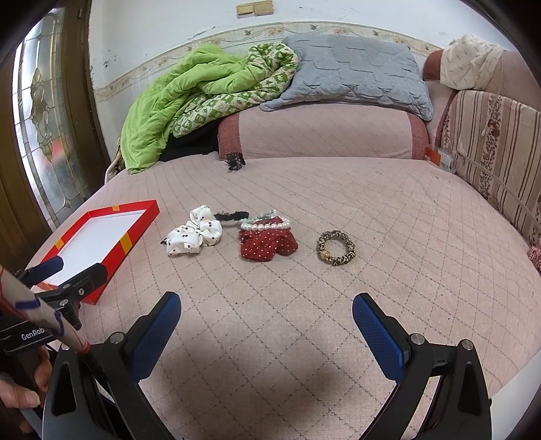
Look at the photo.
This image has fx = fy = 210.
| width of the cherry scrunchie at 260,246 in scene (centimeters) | 4.0 |
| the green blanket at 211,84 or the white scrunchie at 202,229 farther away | green blanket |
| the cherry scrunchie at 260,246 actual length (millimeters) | 74 |
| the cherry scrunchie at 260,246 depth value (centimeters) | 26.4 |
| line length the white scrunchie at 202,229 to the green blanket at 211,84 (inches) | 25.7 |
